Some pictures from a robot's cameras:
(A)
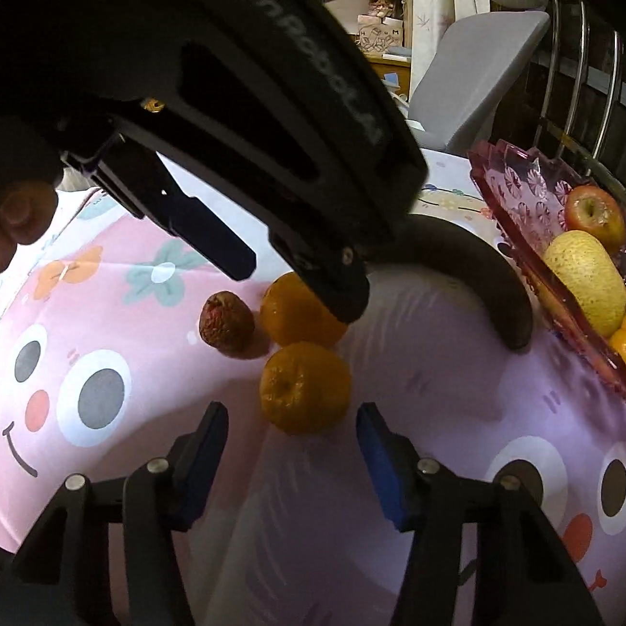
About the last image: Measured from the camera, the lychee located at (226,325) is 0.15 m away.
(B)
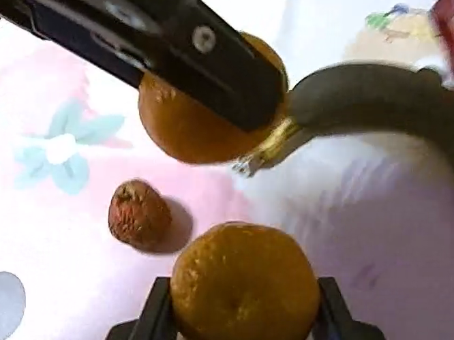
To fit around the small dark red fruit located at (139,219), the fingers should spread 0.03 m.
